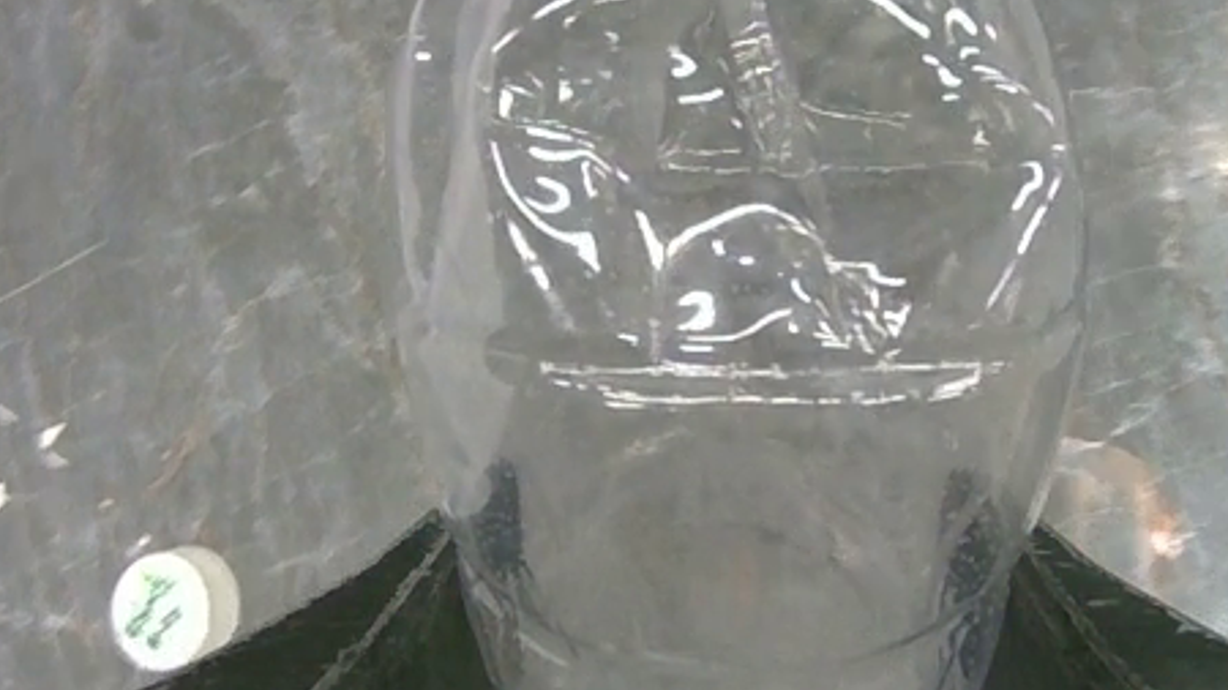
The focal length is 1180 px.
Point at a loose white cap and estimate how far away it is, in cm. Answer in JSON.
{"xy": [173, 609], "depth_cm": 29.4}
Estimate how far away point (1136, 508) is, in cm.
24.5
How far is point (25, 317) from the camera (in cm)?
32.5
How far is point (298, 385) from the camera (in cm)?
30.0
